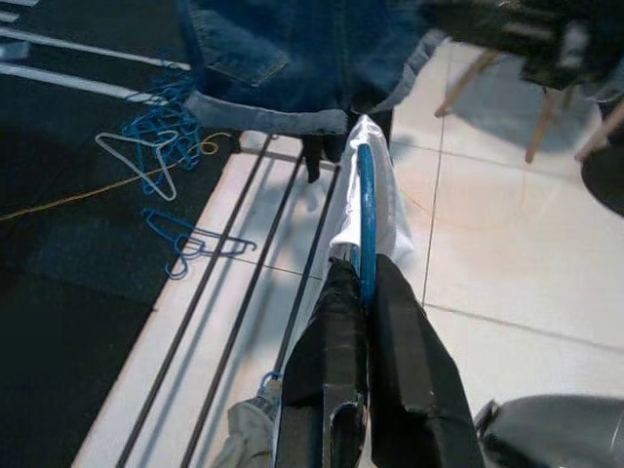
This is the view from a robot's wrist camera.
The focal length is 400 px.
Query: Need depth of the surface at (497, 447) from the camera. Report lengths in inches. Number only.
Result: 19.6
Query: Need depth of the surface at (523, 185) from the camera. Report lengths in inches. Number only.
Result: 51.4
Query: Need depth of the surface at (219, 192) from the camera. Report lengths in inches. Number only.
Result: 45.7
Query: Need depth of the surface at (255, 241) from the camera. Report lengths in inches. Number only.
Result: 42.4
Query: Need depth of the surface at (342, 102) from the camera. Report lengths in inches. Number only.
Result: 21.9
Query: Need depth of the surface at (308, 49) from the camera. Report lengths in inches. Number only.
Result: 19.0
